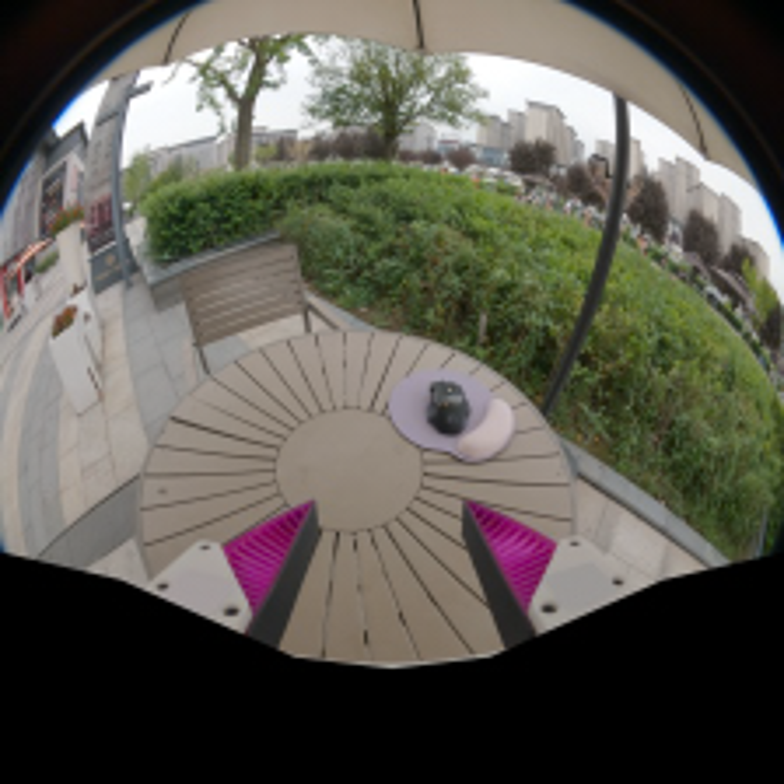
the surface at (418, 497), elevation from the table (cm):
0.0
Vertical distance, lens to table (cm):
43.3
